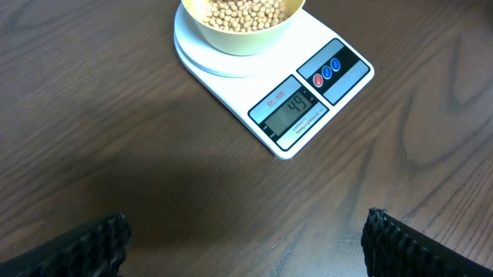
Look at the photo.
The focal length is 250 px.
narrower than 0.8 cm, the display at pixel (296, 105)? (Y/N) N
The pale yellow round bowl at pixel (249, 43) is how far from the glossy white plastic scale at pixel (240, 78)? About 4.4 cm apart.
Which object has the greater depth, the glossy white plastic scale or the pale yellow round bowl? The glossy white plastic scale lies farther out.
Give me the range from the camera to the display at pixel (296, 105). Roughly 25.5 cm.
